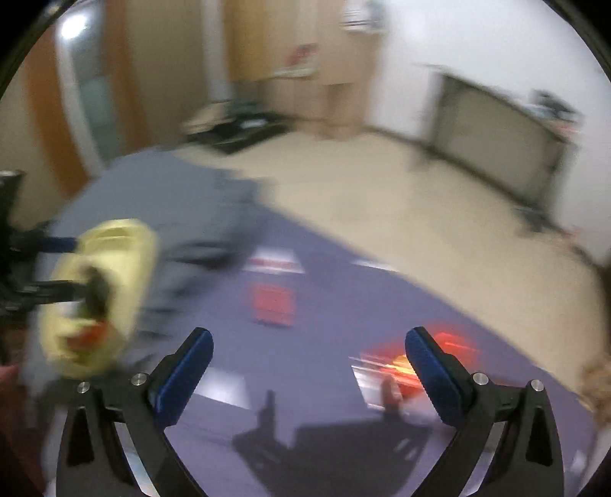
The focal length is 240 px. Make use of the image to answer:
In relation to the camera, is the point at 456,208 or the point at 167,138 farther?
the point at 167,138

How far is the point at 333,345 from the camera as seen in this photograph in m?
0.252

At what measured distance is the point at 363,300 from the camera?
282 mm

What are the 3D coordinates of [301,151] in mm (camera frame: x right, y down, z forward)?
(-46, -765, 1532)

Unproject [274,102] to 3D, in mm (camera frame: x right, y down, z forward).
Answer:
(-297, -1394, 1734)

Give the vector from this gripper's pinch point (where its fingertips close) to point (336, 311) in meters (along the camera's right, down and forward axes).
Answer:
(0.032, 0.024, 0.148)

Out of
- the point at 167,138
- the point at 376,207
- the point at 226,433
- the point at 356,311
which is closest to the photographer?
the point at 226,433

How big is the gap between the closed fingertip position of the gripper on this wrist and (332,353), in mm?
137

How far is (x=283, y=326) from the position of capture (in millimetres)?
270

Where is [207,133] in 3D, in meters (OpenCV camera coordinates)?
(-0.805, -1.013, 1.576)

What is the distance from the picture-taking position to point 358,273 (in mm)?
305

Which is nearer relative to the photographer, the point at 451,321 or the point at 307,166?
the point at 451,321

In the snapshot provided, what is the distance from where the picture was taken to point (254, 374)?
23.8 centimetres

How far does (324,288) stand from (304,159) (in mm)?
1343

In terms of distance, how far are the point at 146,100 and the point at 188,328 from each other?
2063 millimetres

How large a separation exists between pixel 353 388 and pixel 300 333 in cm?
8.8

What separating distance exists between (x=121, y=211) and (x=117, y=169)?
12.33 inches

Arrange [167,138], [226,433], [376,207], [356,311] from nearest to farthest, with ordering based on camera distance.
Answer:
[226,433], [356,311], [376,207], [167,138]

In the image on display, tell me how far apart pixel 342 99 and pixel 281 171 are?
720 mm

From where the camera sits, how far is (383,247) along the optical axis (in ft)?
3.210

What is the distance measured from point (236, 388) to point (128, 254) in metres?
0.280

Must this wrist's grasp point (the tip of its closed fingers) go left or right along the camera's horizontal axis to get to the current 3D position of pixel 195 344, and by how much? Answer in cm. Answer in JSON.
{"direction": "left", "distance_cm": 5.2}

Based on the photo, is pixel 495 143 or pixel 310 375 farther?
pixel 495 143

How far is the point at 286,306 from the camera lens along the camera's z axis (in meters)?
0.285

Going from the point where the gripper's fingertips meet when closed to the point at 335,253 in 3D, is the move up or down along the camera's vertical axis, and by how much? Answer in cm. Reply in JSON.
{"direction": "up", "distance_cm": 4.7}

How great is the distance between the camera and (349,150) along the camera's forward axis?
5.066 feet

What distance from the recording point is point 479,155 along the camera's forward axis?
4.285 ft
